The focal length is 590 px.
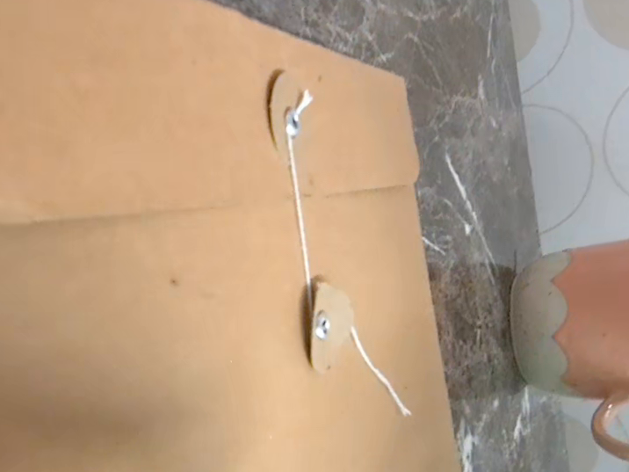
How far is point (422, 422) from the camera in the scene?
0.241 m

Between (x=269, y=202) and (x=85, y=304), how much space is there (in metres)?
0.070

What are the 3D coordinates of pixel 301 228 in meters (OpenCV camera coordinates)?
(-0.005, -0.002, 0.175)

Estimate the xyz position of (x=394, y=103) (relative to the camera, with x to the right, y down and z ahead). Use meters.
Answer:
(0.029, -0.049, 0.259)

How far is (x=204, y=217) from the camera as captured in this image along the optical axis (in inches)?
5.27

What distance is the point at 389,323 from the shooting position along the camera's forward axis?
0.225m

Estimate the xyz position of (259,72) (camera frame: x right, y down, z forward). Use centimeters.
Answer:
(-1.7, -4.1, 16.7)

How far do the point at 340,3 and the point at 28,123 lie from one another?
0.598 feet

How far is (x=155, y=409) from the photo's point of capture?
0.362 feet

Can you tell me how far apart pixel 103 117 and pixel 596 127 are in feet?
1.634

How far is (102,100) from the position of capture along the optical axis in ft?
0.365

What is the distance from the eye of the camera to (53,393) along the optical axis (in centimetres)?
9.0

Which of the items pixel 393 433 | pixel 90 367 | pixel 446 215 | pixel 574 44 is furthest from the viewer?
pixel 574 44

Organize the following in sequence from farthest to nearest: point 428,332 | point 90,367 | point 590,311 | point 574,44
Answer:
point 574,44, point 590,311, point 428,332, point 90,367

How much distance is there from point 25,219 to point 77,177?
0.015 m

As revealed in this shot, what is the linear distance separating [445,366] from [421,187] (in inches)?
3.18

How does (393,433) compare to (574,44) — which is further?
(574,44)

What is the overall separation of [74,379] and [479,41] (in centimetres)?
37.6

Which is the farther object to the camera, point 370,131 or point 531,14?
point 531,14

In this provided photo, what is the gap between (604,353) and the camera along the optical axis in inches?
14.33

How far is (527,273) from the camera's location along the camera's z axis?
0.402 metres

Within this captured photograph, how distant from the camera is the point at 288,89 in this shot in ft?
0.591
